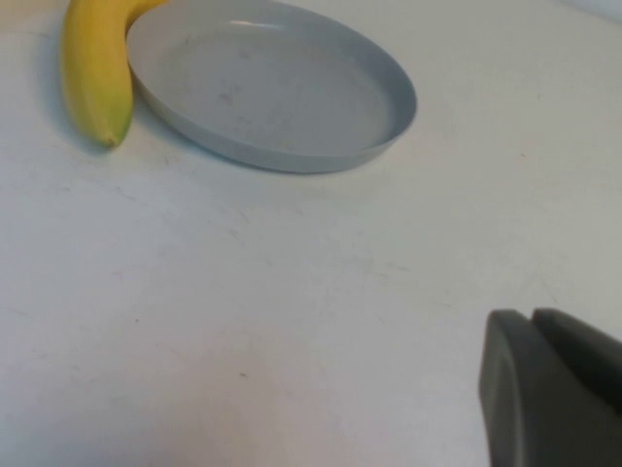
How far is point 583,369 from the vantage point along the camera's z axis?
0.299 ft

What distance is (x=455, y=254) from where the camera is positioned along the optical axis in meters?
0.301

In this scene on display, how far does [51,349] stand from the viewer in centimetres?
20.7

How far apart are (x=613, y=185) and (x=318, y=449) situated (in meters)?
0.295

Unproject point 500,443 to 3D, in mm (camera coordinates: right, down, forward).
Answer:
(36, 37, 107)

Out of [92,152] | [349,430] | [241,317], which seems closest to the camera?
[349,430]

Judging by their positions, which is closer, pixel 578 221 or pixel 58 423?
pixel 58 423

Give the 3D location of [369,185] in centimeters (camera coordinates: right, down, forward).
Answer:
(3.7, -3.0, 32.2)

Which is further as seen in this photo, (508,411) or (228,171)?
(228,171)

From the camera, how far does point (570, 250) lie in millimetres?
328

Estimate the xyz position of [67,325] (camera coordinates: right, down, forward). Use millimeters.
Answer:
(-86, 31, 215)

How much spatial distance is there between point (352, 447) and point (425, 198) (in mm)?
159

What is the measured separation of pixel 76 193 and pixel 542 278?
0.233 metres

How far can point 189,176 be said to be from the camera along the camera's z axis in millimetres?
289

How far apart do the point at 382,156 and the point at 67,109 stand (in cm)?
17.3

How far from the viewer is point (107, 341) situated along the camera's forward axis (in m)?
0.215

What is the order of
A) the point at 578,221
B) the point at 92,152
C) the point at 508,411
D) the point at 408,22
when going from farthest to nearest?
1. the point at 408,22
2. the point at 578,221
3. the point at 92,152
4. the point at 508,411

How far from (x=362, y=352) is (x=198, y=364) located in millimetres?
67

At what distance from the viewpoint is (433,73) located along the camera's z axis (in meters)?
0.437

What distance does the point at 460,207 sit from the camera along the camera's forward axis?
0.330 metres

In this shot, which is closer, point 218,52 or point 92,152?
point 92,152

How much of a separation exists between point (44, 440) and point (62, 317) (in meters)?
0.047

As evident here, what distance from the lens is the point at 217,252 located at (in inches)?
10.19
